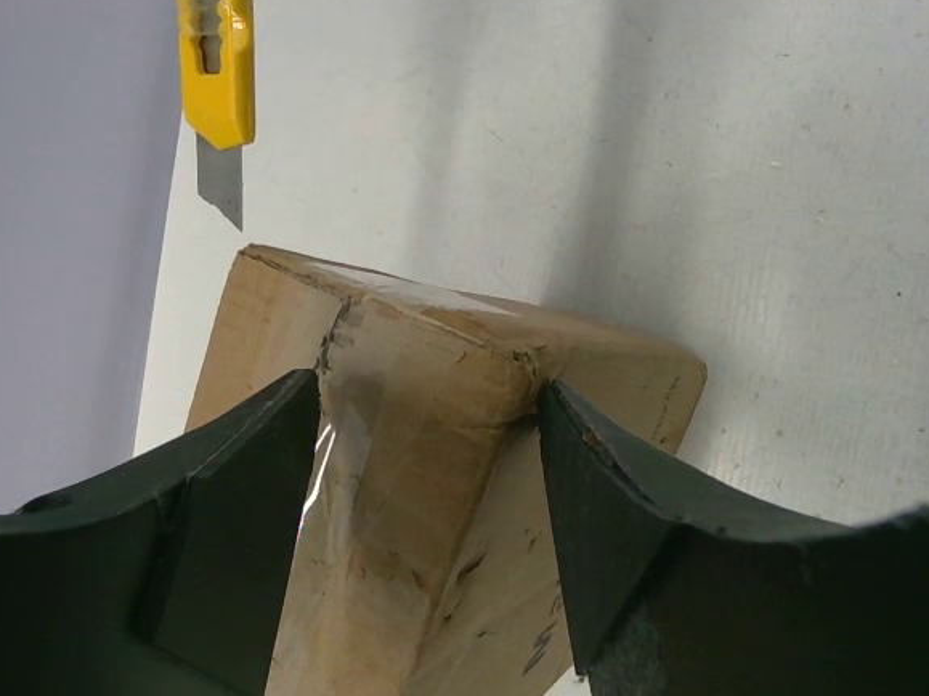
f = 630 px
For the short grey blade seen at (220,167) to be kept by the crop, which half of the frame should be trimmed off, left or right?
right
Reading the camera's view from left to right, is the gripper reached before the short grey blade?
no
